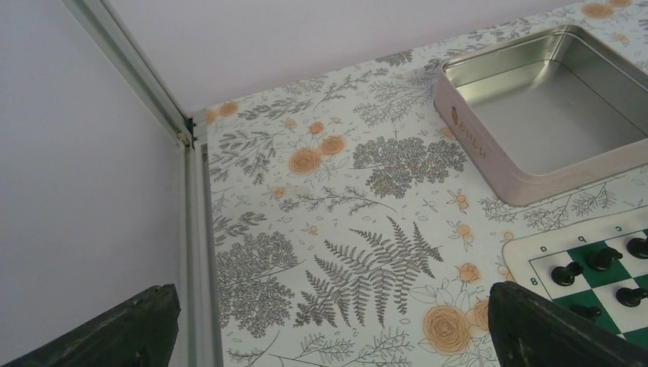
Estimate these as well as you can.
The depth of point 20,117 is 24.3 centimetres.
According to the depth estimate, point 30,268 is 21.8 centimetres from the camera.
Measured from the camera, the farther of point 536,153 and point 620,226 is point 536,153.
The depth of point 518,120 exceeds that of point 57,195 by 14.3 centimetres.
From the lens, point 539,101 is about 41.3 centimetres away.
